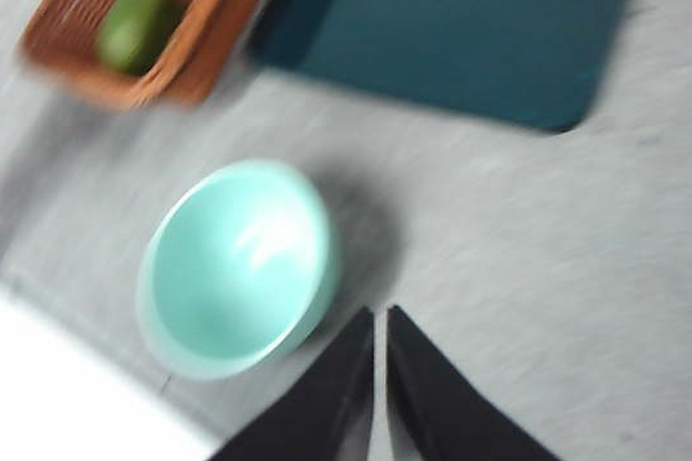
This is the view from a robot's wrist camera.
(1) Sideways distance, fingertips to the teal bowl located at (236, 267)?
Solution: Maybe 3.6 in left.
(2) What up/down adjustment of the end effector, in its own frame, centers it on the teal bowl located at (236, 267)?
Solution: Shift 4.5 in down.
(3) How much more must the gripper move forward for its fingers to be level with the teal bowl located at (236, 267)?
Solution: About 9.1 in, forward only.
